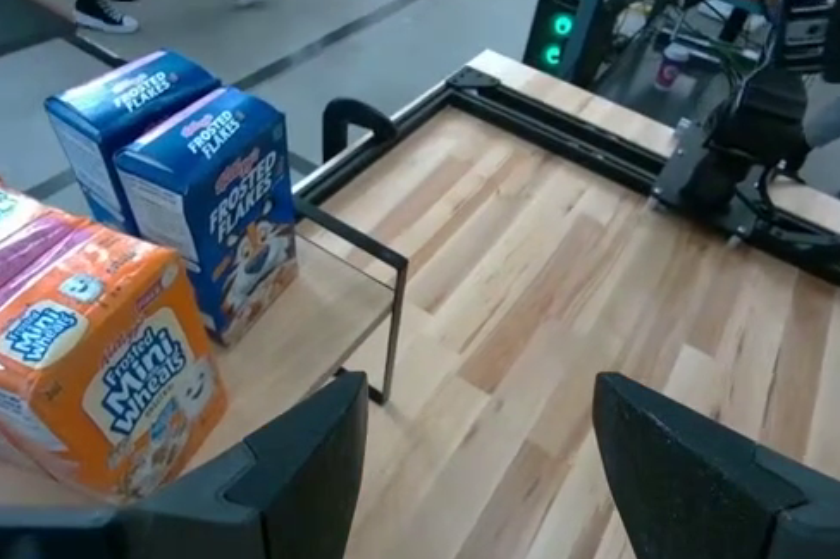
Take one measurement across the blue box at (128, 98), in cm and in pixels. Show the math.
True span ~ 8.0 cm
Opposite edges: (81, 185), (155, 51)
Apparent span = sqrt((155 - 81)**2 + (185 - 51)**2) = 153 px
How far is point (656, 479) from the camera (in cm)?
8.2
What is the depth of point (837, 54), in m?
0.34
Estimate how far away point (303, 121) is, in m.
2.19
